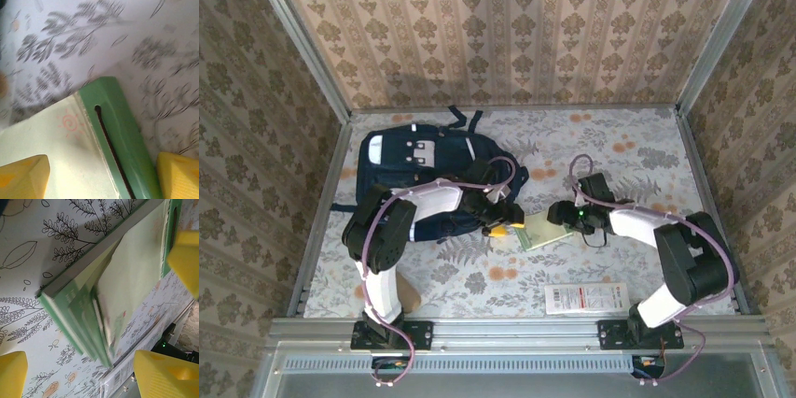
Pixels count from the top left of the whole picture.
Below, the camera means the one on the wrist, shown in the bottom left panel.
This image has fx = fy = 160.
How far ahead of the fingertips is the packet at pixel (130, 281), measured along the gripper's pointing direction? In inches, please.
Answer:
2.3 in more.
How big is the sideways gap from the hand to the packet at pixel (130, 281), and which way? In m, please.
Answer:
Roughly 0.043 m right.
